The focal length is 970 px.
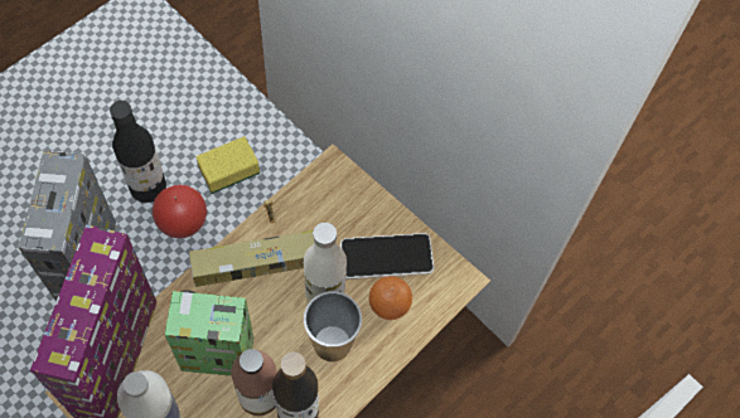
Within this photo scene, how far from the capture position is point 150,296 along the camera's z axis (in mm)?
1405

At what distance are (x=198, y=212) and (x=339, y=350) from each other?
30.8 centimetres

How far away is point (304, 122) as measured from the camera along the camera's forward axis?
2.327 m

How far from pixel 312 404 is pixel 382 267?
11.24 inches

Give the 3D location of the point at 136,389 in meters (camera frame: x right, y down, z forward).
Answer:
(-0.294, 0.228, 1.207)

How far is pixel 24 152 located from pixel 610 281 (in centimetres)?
139.8

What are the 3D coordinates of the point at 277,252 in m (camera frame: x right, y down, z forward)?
(-0.139, 0.066, 1.451)

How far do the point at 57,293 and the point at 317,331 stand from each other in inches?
15.07

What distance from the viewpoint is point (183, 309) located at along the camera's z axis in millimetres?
1274

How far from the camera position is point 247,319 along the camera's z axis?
4.361 feet

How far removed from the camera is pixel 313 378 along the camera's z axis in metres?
1.250

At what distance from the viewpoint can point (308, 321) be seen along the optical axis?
135.6 cm

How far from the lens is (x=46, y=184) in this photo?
4.227 feet

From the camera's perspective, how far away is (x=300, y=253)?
1.451 meters

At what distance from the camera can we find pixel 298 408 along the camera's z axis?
1254mm

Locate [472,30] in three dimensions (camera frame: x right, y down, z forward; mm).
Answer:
(158, -277, 1508)
